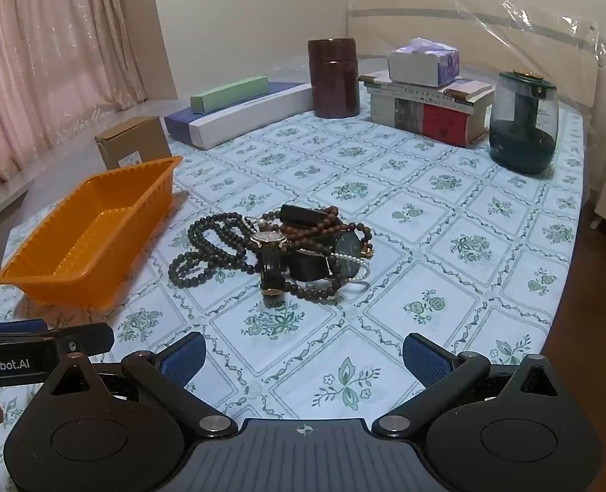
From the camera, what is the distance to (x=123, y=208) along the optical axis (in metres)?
0.445

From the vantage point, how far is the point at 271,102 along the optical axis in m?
0.641

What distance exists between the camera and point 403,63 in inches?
17.64

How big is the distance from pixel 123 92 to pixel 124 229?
189.4cm

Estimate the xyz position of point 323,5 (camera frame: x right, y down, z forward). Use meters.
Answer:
(0.123, -1.523, 1.475)

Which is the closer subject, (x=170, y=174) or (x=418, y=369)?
(x=418, y=369)

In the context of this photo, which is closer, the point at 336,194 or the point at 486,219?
the point at 486,219

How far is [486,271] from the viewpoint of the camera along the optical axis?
0.845 ft

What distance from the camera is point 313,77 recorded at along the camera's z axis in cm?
62.4

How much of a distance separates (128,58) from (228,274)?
6.569ft

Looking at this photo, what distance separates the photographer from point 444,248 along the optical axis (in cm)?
28.8

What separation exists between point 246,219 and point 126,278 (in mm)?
159

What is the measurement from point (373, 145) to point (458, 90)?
18.9 centimetres

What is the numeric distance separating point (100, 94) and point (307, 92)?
5.533ft

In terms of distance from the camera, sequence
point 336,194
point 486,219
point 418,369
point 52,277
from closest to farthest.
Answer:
point 418,369, point 52,277, point 486,219, point 336,194

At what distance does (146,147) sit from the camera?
1.798 feet

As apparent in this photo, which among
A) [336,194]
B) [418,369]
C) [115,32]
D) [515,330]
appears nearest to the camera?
[418,369]

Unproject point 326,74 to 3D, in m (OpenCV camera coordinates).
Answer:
(0.051, -0.381, 0.597)

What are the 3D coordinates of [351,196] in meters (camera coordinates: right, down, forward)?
(0.062, -0.063, 0.382)

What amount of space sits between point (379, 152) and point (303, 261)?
1.003ft

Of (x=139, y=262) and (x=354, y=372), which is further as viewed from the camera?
(x=139, y=262)

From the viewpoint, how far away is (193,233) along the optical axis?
0.350 m

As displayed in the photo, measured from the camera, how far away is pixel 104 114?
1.577m
